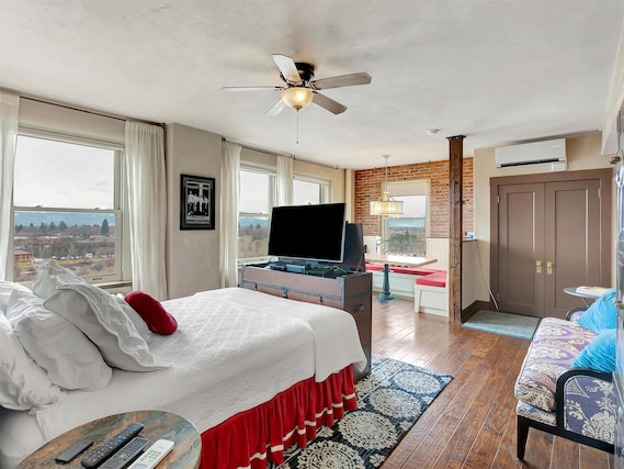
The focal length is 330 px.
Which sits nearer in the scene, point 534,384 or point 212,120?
point 534,384

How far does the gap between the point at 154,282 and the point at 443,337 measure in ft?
11.5

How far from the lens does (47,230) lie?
128 inches

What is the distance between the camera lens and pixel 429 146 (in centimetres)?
524

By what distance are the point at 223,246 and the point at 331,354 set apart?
2881mm

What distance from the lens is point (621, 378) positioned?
1.26 m

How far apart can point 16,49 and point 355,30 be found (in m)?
2.33

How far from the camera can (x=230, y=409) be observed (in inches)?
60.6

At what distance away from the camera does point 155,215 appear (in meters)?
3.84

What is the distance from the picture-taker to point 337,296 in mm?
2564

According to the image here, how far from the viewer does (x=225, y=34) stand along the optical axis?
2103mm

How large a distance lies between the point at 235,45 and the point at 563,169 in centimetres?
467

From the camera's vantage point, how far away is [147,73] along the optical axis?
2.60 metres

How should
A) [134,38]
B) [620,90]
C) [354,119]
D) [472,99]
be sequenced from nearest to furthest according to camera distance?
[134,38] → [620,90] → [472,99] → [354,119]

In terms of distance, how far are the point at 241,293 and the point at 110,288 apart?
1.78 meters

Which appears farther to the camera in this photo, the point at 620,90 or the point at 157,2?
the point at 620,90

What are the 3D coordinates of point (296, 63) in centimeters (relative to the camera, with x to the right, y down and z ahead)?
(-12, -127, 246)

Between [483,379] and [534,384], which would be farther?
[483,379]

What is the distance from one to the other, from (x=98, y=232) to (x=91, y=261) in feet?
1.10

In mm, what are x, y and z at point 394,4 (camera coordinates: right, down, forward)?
(449, -1261, 1841)

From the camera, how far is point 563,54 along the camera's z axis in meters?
2.41

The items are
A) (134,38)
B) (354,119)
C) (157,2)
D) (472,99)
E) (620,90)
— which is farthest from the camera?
(354,119)

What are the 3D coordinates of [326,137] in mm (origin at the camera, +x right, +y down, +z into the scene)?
(190, -1345, 4629)
